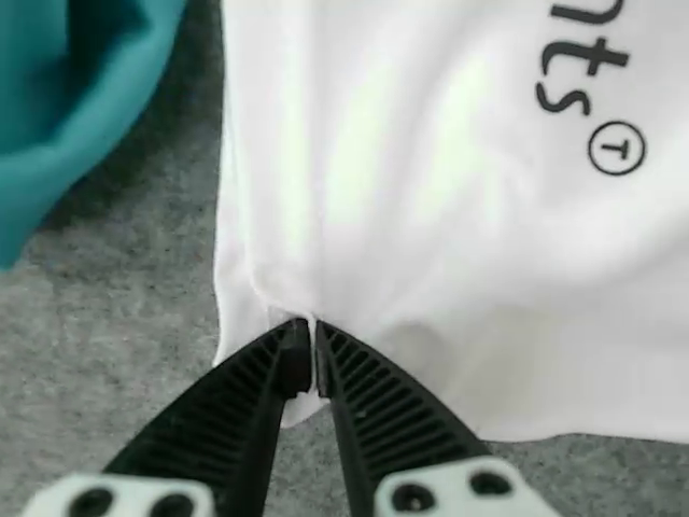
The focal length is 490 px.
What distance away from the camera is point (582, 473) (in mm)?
142

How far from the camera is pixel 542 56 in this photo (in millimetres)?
104

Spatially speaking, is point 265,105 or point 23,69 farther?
point 265,105

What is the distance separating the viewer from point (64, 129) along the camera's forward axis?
0.248 feet

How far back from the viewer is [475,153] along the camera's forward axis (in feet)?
0.360

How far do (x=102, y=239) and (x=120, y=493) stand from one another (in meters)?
0.067

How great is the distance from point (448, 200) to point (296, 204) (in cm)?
3.5

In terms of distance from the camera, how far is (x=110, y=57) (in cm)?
8.4

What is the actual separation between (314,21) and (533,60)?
0.047 m

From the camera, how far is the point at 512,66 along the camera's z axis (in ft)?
0.342

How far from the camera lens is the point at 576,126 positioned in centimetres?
10.8

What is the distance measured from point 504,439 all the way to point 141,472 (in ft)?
0.319

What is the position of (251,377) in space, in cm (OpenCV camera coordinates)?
(-1.7, 2.6, 10.3)

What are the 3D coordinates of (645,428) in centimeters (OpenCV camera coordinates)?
(8.4, 4.6, 13.1)

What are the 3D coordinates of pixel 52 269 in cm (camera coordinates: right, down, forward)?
(-7.0, 0.4, 12.3)

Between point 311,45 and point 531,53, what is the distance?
0.152ft

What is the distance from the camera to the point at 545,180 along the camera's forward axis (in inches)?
4.38

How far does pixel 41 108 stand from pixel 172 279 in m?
0.055

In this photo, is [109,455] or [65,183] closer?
[65,183]

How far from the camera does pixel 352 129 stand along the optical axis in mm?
109

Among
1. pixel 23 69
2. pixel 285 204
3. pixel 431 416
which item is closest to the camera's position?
pixel 23 69

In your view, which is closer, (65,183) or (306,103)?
(65,183)

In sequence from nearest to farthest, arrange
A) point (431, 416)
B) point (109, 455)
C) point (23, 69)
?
point (23, 69), point (431, 416), point (109, 455)
